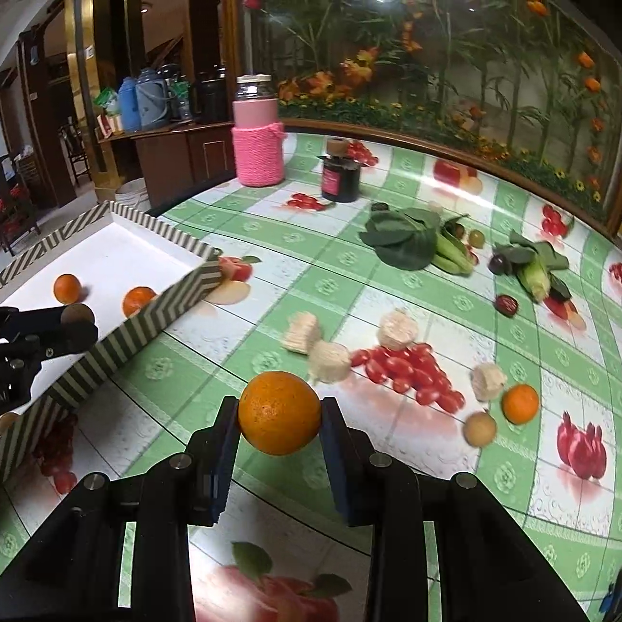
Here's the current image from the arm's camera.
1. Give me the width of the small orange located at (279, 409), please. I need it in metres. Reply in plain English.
That'd be about 0.031 m.
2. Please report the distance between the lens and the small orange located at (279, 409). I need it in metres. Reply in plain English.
Looks like 0.102 m.
